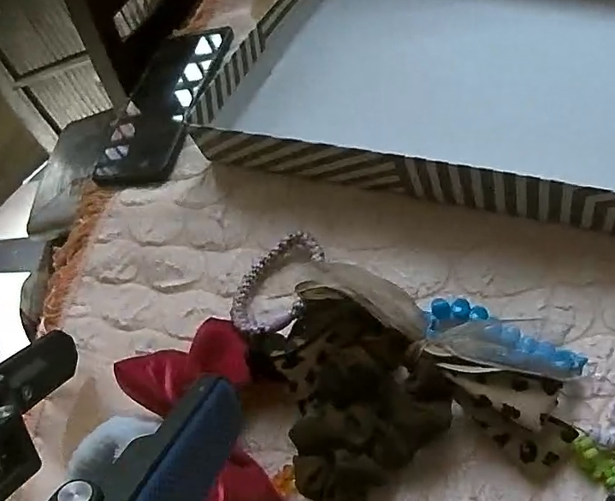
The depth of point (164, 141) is 36.6 centimeters.
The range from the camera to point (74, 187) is 84.5 centimeters.
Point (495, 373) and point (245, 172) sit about 20.3 centimeters from each other.
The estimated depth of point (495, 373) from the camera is 18.9 centimeters.
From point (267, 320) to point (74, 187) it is 70.6 centimeters.
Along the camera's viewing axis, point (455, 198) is 25.6 centimeters out.
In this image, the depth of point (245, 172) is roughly 32.9 centimeters.
